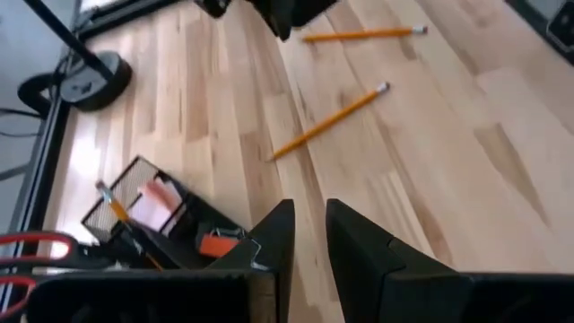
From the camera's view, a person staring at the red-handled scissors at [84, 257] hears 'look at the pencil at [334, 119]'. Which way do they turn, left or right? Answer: right
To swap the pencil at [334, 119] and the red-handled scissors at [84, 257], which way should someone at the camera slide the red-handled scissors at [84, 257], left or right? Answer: right
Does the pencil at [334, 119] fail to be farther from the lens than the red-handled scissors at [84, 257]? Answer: no
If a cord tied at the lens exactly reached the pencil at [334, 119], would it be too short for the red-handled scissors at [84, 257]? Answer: no
